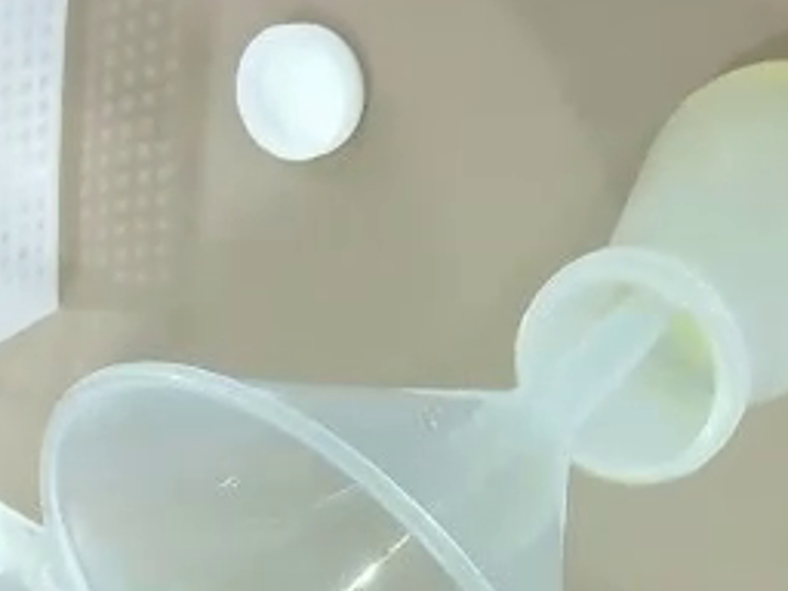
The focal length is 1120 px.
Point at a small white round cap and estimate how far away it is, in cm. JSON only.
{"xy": [303, 90], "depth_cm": 41.5}
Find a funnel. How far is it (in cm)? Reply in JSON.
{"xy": [297, 561], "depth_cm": 18.6}
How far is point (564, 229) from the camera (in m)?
0.397
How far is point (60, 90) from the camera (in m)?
0.482
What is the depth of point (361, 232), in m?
0.436
